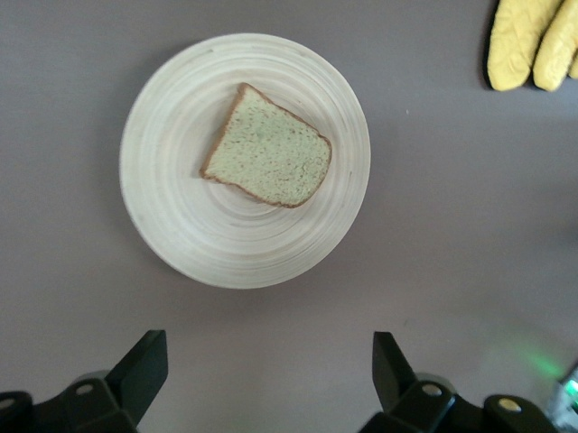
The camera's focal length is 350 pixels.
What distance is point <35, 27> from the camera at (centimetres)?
32.5
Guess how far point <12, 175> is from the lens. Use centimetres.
35.3
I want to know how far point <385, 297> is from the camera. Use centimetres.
60.5
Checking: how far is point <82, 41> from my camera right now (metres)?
0.342
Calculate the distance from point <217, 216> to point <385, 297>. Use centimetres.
33.6
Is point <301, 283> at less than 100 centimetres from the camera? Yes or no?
yes
